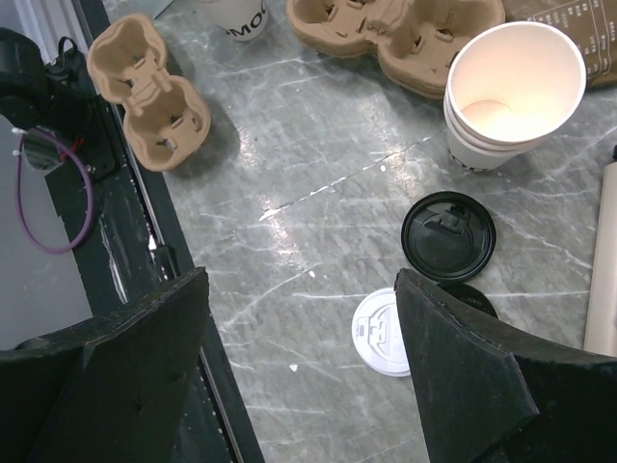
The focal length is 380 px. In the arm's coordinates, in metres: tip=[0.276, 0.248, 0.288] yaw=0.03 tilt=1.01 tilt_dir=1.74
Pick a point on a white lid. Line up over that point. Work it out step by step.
White lid: pixel (376, 327)
Going straight down, the gripper lands at: (371, 275)
Offset right in the image ~ 0.006 m
Offset up in the image ~ -0.052 m
Image right, in the arm's axes = (cos(yaw), sin(yaw)) = (cos(0.03), sin(0.03)) = (1.000, 0.030)
Image up, in the arm's axes = (-sin(yaw), cos(yaw)) = (-0.030, 1.000)
Move = offset right * image right + offset up * image up = 0.006 * (1.000, 0.030) + (-0.052) * (-0.030, 1.000) = (0.008, -0.052) m
New position = tip + move = (0.276, 0.248) + (0.008, -0.052) = (0.284, 0.196) m
Length of the move = sqrt(0.008**2 + (-0.052)**2) = 0.053 m
Lined up before the move (within 0.02 m)? 0.053 >= 0.02, so no
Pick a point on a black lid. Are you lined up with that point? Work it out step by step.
Black lid: pixel (448, 236)
Going straight down, the gripper lands at: (371, 275)
Offset right in the image ~ 0.082 m
Offset up in the image ~ 0.040 m
Image right, in the arm's axes = (cos(yaw), sin(yaw)) = (cos(0.03), sin(0.03)) = (1.000, 0.030)
Image up, in the arm's axes = (-sin(yaw), cos(yaw)) = (-0.030, 1.000)
Move = offset right * image right + offset up * image up = 0.082 * (1.000, 0.030) + 0.040 * (-0.030, 1.000) = (0.081, 0.042) m
New position = tip + move = (0.276, 0.248) + (0.081, 0.042) = (0.357, 0.290) m
Length of the move = sqrt(0.081**2 + 0.042**2) = 0.091 m
Lined up (within 0.02 m)? 0.091 >= 0.02, so no
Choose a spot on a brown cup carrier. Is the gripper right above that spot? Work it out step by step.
Brown cup carrier: pixel (168, 115)
Going straight down, the gripper lands at: (371, 275)
Offset right in the image ~ -0.252 m
Offset up in the image ~ 0.205 m
Image right, in the arm's axes = (cos(yaw), sin(yaw)) = (cos(0.03), sin(0.03)) = (1.000, 0.030)
Image up, in the arm's axes = (-sin(yaw), cos(yaw)) = (-0.030, 1.000)
Move = offset right * image right + offset up * image up = -0.252 * (1.000, 0.030) + 0.205 * (-0.030, 1.000) = (-0.258, 0.197) m
New position = tip + move = (0.276, 0.248) + (-0.258, 0.197) = (0.018, 0.445) m
Length of the move = sqrt((-0.258)**2 + 0.197**2) = 0.325 m
Lined up (within 0.02 m)? 0.325 >= 0.02, so no
